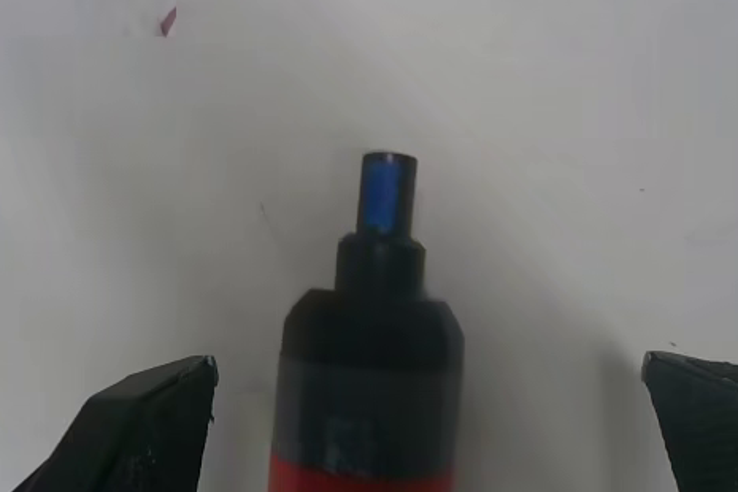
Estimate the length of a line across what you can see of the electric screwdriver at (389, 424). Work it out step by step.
Physical size ≈ 3.2 cm
Edge pixels: (273, 423), (457, 425)
Size in pixels = √((457 - 273)² + (425 - 423)²) = 184 px
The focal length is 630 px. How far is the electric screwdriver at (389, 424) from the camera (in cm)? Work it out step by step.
Depth = focal length · physical size / size in pixels = 630 · 3.2 / 184 = 11.0 cm
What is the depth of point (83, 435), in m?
0.070
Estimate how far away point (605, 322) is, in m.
0.122
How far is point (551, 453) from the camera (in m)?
0.124
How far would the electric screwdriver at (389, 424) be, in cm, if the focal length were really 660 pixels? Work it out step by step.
Depth = focal length · physical size / size in pixels = 660 · 3.2 / 184 = 11.5 cm
